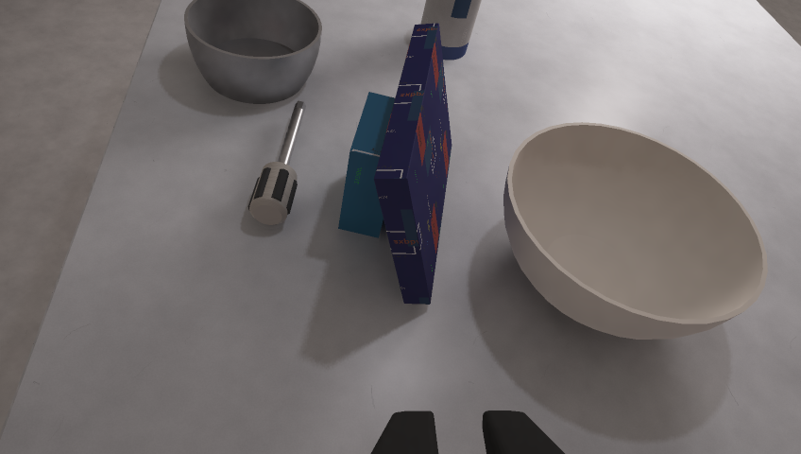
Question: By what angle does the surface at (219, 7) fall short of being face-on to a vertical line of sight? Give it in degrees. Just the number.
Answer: 85

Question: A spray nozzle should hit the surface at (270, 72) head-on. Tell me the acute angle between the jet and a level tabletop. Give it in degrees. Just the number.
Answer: 5

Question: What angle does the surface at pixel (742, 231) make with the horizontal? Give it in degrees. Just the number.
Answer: 81

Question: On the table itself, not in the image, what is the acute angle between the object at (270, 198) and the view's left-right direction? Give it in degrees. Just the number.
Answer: 86

